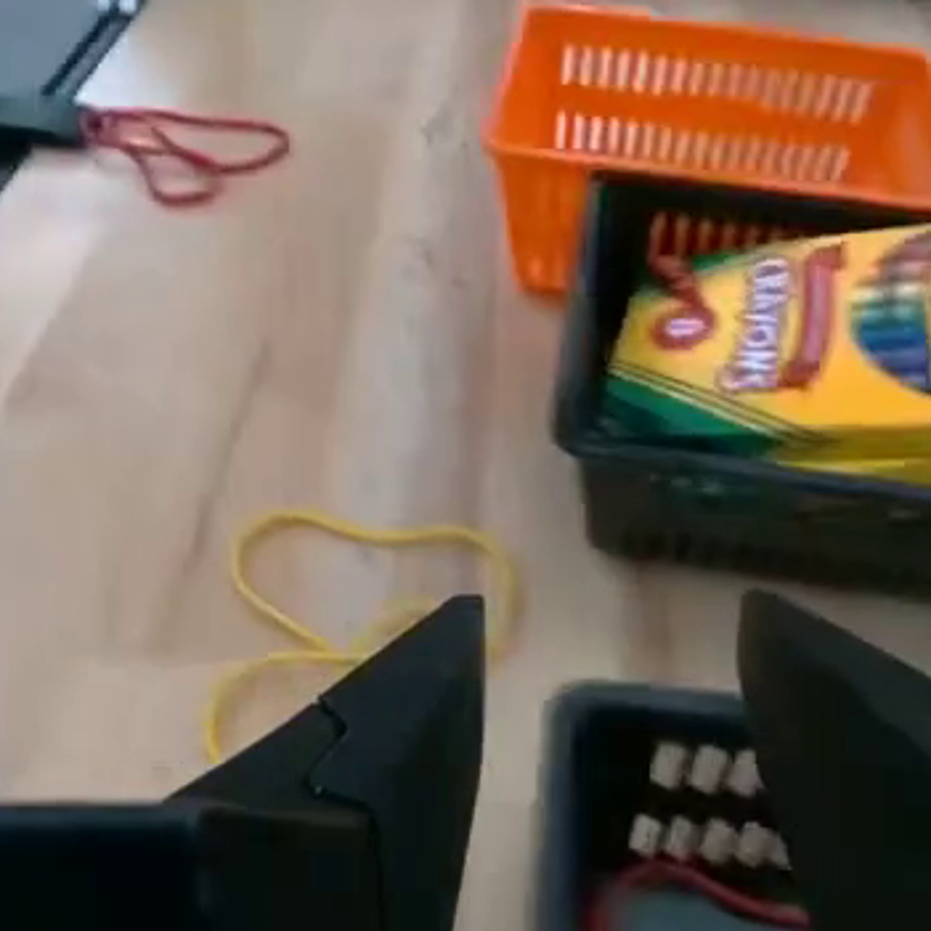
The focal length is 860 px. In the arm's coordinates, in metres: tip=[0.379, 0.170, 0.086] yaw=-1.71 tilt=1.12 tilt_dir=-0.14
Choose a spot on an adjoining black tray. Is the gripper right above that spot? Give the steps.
Adjoining black tray: pixel (685, 505)
Going straight down, the gripper lands at: (592, 749)
Gap right in the image ≈ 0.026 m
Gap up in the image ≈ 0.068 m
Image right, in the arm's axes = (cos(yaw), sin(yaw)) = (cos(-1.71), sin(-1.71)) = (-0.139, -0.990)
Image up, in the arm's axes = (-sin(yaw), cos(yaw)) = (0.990, -0.139)
Move = gap right · image right + gap up · image up = 0.026 · (-0.139, -0.990) + 0.068 · (0.990, -0.139) = (0.064, -0.035) m
Target = tip + move = (0.379, 0.170) + (0.064, -0.035) = (0.443, 0.135) m
Length of the move = √(0.064² + (-0.035)²) = 0.073 m
Lined up (within 0.02 m)? 0.073 ≥ 0.02, so no
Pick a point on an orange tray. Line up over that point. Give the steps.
Orange tray: pixel (754, 107)
Going straight down, the gripper lands at: (592, 749)
Gap right in the image ≈ 0.076 m
Gap up in the image ≈ 0.269 m
Image right, in the arm's axes = (cos(yaw), sin(yaw)) = (cos(-1.71), sin(-1.71)) = (-0.139, -0.990)
Image up, in the arm's axes = (-sin(yaw), cos(yaw)) = (0.990, -0.139)
Move = gap right · image right + gap up · image up = 0.076 · (-0.139, -0.990) + 0.269 · (0.990, -0.139) = (0.256, -0.113) m
Target = tip + move = (0.379, 0.170) + (0.256, -0.113) = (0.635, 0.057) m
Length of the move = √(0.256² + (-0.113)²) = 0.280 m
Lined up to begin with (within 0.02 m)? 0.280 ≥ 0.02, so no
